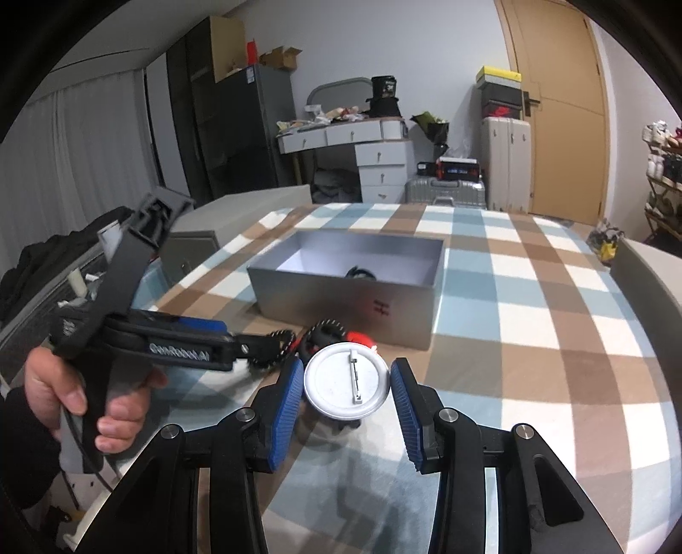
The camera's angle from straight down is 60 deg.
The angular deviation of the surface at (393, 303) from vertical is 1 deg.
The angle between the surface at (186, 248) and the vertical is 2 deg.
